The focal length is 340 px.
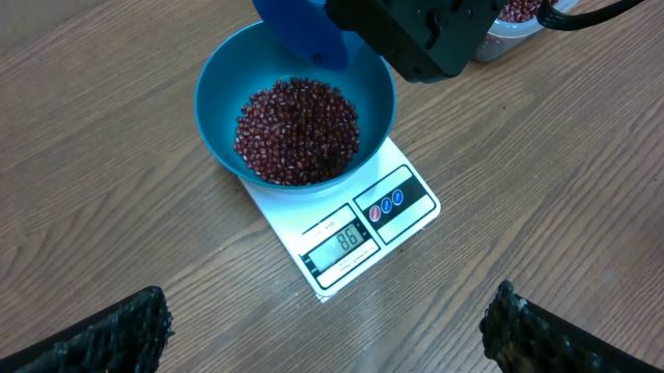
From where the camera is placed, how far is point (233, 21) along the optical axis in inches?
17.10

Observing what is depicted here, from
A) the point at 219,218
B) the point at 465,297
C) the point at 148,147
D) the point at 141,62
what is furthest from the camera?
the point at 141,62

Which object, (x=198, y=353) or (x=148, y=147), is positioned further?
(x=148, y=147)

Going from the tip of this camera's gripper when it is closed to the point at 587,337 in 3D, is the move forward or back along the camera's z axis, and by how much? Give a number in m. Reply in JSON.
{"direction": "back", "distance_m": 0.029}

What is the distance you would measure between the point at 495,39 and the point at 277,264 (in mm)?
340

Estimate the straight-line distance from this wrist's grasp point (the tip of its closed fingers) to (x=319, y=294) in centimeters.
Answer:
22.4

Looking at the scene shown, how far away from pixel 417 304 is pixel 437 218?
0.089m

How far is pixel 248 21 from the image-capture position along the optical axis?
1.427 ft

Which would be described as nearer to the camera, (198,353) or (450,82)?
(198,353)

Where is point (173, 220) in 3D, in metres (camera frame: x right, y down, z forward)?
(-0.163, 0.034, 0.344)

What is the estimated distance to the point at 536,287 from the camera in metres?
0.330

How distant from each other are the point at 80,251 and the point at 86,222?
0.030 meters

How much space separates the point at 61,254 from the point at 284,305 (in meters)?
0.227

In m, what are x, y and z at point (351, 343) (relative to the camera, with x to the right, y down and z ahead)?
(0.016, 0.144, 0.309)

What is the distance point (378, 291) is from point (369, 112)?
0.569ft

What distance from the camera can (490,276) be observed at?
1.091 feet

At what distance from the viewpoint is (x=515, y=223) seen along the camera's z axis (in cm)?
35.1

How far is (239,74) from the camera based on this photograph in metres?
0.321

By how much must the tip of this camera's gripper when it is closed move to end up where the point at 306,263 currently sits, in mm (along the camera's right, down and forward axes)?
(-24, 38, 220)

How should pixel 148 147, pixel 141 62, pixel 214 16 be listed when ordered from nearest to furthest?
pixel 148 147 → pixel 141 62 → pixel 214 16

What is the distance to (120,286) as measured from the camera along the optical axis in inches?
12.62

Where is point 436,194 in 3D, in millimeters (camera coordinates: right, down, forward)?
(110, 8, 360)

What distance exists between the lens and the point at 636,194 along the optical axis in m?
0.366

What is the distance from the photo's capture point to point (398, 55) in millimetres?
120

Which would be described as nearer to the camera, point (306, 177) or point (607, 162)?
point (306, 177)

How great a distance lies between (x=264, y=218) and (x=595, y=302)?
13.30 inches

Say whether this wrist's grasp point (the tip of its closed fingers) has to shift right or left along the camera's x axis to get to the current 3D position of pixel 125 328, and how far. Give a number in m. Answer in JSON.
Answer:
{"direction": "left", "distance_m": 0.047}
